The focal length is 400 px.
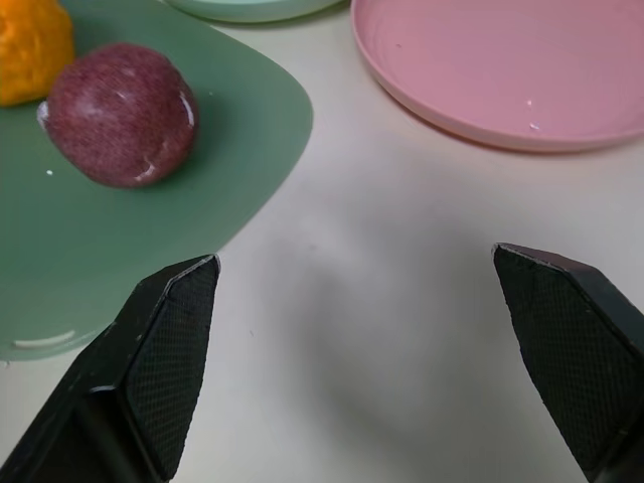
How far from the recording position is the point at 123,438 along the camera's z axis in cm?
5.8

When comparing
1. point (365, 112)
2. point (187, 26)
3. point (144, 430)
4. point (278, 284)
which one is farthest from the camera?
point (187, 26)

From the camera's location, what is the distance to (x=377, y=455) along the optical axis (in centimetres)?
13.8

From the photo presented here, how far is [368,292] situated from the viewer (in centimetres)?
17.0

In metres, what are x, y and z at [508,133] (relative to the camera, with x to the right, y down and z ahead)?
(0.092, -0.052, 0.190)

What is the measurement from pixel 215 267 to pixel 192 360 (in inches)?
1.04

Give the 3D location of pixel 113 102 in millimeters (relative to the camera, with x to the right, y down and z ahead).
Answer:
(-81, -55, 156)

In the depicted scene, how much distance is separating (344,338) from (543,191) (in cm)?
12.0

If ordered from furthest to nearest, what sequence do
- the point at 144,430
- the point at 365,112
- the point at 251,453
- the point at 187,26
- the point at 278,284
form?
the point at 187,26 → the point at 365,112 → the point at 278,284 → the point at 251,453 → the point at 144,430

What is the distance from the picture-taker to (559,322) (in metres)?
0.07

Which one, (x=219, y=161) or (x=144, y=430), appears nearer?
(x=144, y=430)

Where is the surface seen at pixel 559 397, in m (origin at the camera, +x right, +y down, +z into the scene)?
(0.046, 0.029, 0.074)

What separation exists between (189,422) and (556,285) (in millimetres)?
75

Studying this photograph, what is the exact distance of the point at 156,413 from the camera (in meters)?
0.06

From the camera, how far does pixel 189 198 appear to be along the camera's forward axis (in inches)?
7.63

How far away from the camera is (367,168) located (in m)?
0.20

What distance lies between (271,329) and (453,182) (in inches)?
4.43

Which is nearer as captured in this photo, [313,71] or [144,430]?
[144,430]

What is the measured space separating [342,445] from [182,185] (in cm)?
13.8

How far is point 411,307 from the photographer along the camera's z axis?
0.541 ft

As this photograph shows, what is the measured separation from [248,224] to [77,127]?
79mm

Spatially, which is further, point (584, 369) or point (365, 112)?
point (365, 112)

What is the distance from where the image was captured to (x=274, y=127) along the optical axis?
21.8 cm
